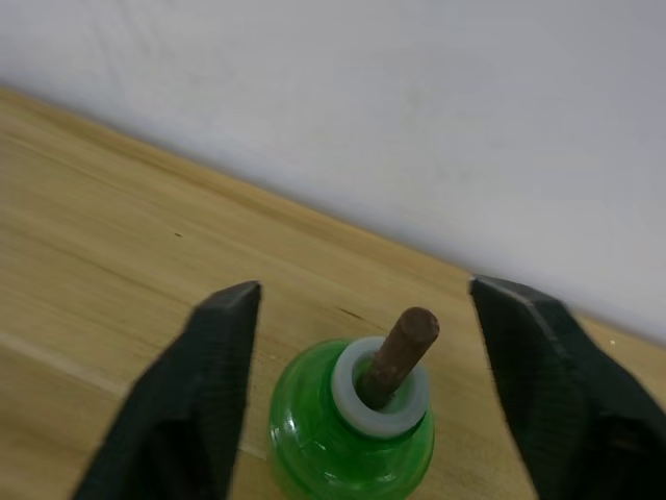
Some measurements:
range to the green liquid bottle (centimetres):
8.7
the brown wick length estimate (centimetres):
2.5
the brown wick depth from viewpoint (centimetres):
8.0
